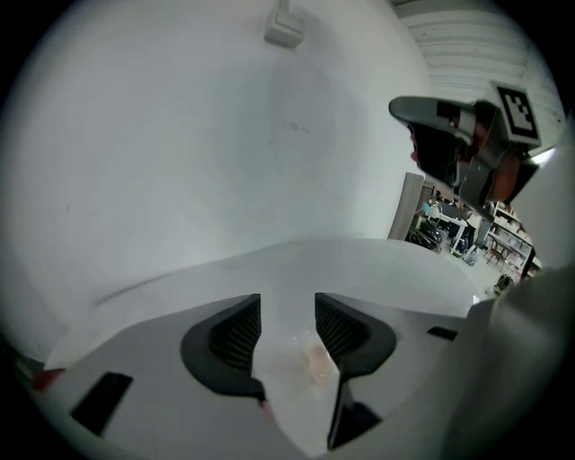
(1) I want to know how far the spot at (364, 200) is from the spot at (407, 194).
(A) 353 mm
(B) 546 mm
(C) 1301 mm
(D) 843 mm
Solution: B
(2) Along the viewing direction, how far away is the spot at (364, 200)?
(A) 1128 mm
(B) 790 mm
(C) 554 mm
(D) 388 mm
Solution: C
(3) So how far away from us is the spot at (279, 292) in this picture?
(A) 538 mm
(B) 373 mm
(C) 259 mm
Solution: C
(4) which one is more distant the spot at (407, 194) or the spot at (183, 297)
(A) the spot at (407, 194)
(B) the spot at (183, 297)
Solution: A
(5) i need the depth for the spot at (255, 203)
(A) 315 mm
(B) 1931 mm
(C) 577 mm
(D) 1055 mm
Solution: A
